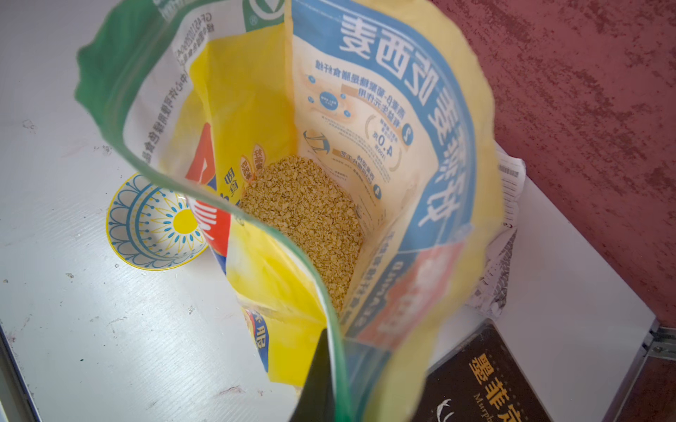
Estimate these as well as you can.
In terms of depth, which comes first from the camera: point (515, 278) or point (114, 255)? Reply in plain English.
I'd say point (114, 255).

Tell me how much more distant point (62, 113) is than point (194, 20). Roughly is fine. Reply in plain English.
Point (62, 113) is farther by 9 inches.

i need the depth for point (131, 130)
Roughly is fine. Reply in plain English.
I'd say 4 inches.

